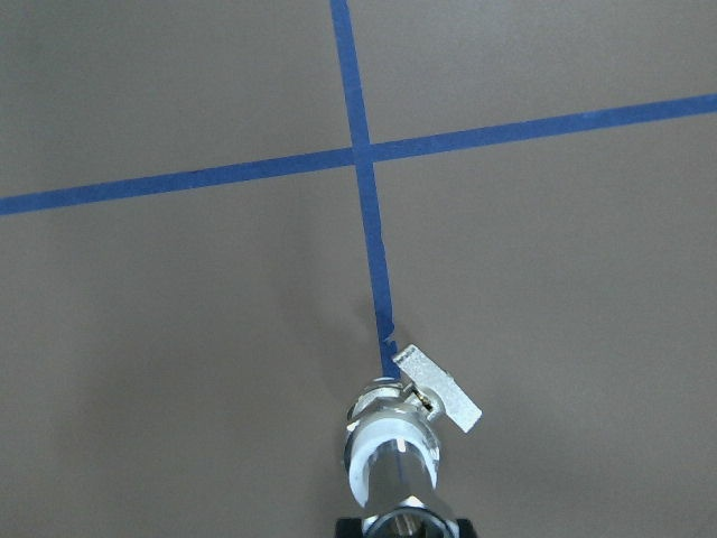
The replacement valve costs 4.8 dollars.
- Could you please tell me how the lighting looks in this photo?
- Dim and fairly even
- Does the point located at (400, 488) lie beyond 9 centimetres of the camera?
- yes
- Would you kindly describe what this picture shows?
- A shiny metal fitting with a small flat handle-like piece is seen near the bottom of the view, over a plain grey surface marked with crossing blue lines.
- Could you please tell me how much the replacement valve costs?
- The replacement valve costs 4.8 dollars.
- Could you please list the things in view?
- Shiny metal fitting, blue tape lines, grey surface
